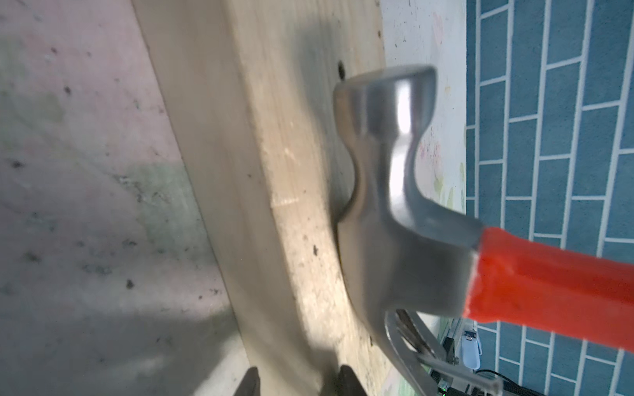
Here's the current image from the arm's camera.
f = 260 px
<question>What's the depth of the point at (498, 305) in this frame? Use inches.</question>
<answer>2.8 inches.</answer>
<question>What's the range from the camera to the point at (520, 38)? Use inches.</question>
<answer>Close to 17.5 inches.</answer>
<question>Work out how far the point at (573, 30) is from the camera's viewpoint. Use inches.</question>
<answer>Around 16.2 inches.</answer>
